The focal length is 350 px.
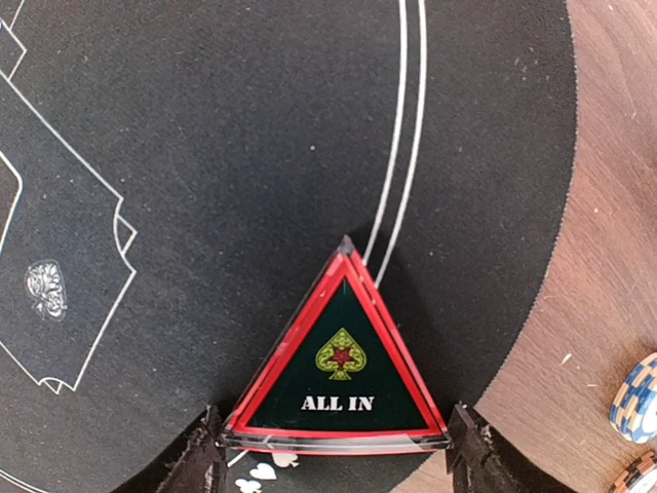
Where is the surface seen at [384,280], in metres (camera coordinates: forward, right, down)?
(0.084, 0.012, 0.009)

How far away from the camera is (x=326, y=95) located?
75 millimetres

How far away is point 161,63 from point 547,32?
0.339 feet

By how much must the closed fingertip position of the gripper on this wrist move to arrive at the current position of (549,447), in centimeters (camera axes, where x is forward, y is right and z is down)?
(1.1, 8.4, 2.6)

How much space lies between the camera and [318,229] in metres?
0.082

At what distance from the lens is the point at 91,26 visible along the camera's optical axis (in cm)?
6.8

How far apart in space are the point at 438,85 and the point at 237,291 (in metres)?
0.070

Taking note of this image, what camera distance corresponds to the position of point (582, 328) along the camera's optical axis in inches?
3.62

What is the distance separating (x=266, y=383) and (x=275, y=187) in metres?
0.048

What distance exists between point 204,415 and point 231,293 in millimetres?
35

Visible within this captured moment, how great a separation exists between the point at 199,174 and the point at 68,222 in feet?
0.147

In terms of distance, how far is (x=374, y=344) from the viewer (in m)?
0.079

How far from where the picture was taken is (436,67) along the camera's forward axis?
0.074m

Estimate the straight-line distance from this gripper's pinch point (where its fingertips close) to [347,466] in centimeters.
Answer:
1.8

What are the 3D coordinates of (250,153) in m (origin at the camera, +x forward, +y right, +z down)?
(0.078, -0.019, -0.021)

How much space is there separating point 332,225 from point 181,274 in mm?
40

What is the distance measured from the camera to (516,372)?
3.70 inches

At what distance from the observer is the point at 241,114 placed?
0.076 meters

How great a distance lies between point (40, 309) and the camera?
0.084m

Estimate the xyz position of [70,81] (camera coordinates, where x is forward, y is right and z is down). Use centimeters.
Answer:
(7.1, -7.4, -4.6)

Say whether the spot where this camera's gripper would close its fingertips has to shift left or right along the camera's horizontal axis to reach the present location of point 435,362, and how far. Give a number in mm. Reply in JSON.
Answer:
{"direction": "right", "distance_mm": 26}

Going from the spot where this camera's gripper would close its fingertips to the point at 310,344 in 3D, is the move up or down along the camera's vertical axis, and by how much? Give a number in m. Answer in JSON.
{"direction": "up", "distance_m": 0.031}
